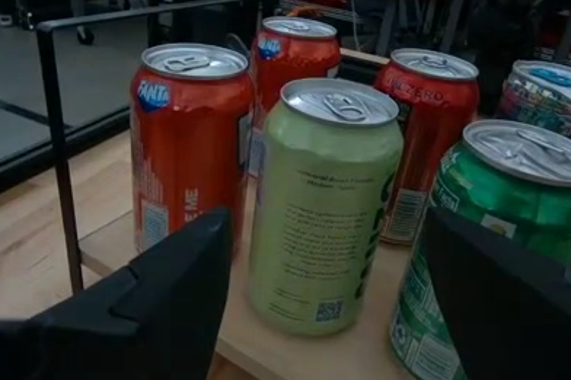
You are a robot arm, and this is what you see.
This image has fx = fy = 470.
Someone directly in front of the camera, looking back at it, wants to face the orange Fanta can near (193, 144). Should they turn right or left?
right
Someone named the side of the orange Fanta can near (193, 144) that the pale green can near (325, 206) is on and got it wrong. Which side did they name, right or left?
left
